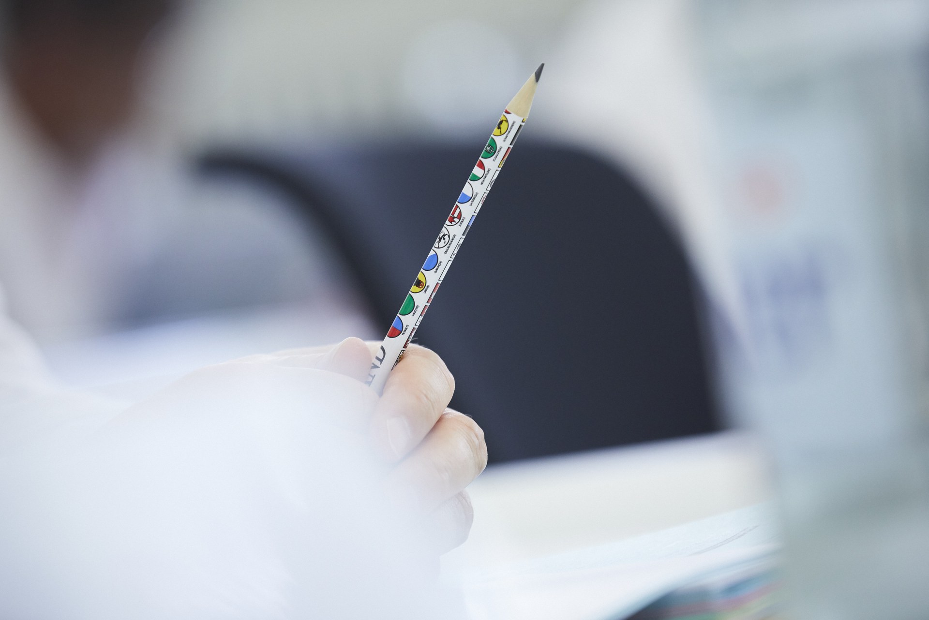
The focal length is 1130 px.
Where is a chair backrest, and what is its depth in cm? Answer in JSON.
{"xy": [521, 286], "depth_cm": 89.9}
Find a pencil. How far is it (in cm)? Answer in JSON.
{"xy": [452, 233], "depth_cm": 38.7}
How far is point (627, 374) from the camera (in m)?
0.920
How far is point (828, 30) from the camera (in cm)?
48.8
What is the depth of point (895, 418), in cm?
44.7
